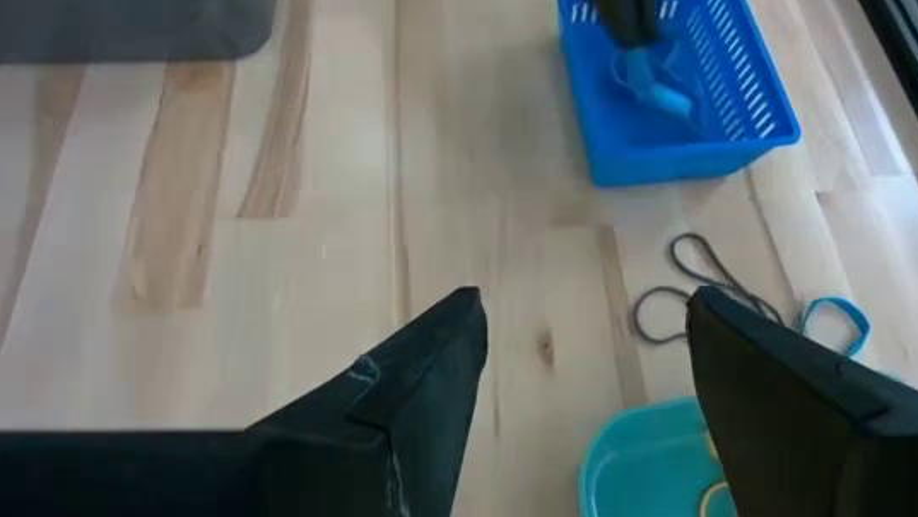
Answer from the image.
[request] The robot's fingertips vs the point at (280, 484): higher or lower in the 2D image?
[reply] Higher.
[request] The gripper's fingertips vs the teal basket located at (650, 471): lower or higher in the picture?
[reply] Higher.
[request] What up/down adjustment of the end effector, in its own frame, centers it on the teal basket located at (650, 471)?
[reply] Down 146 mm.
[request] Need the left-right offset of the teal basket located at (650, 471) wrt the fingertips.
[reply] Right 40 mm.
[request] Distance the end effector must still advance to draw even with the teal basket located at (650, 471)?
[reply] 107 mm.
